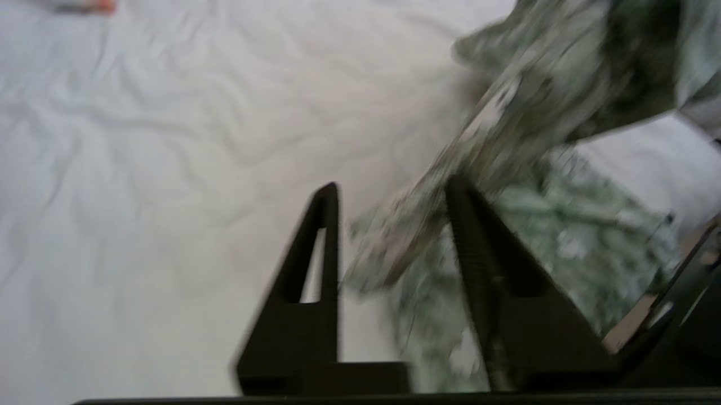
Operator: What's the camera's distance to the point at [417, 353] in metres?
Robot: Looks like 0.391 m.
